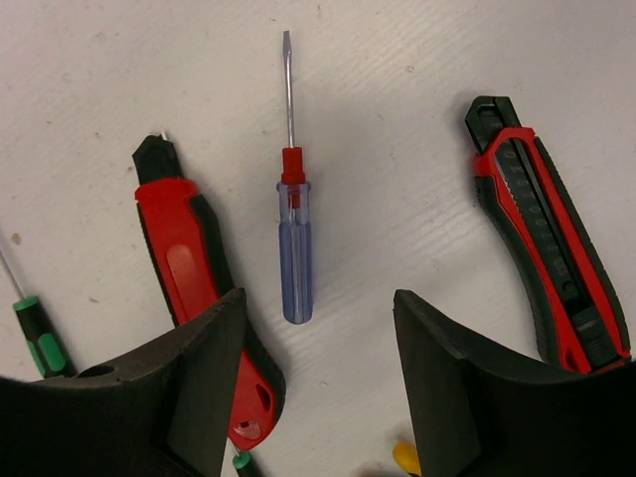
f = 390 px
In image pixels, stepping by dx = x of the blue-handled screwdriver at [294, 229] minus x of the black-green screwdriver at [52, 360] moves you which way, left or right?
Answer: right
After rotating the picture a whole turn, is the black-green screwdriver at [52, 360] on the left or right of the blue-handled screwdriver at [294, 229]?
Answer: left
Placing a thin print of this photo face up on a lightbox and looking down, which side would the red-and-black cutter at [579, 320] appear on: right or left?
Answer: right
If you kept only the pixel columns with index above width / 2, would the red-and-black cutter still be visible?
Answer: yes
